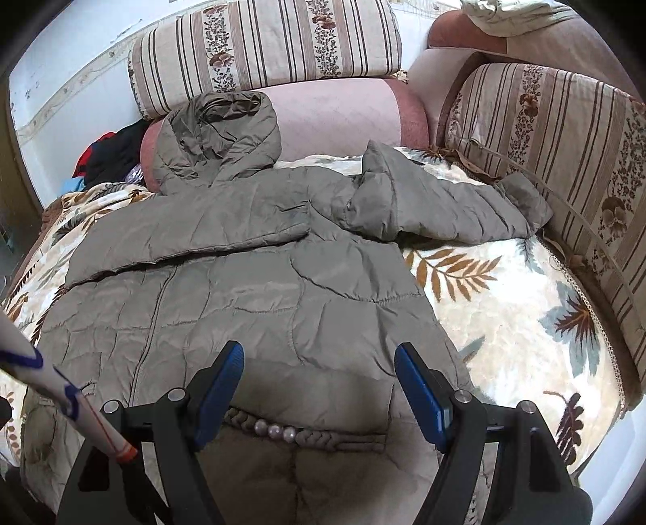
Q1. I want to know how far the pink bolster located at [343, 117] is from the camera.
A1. Approx. 514 mm

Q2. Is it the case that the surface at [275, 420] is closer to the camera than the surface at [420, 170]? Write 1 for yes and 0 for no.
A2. 1

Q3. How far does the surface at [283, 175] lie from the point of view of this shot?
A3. Approx. 412 mm

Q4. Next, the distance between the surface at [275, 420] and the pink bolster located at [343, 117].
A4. Approx. 621 mm

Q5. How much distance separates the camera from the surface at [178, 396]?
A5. Approx. 67 mm

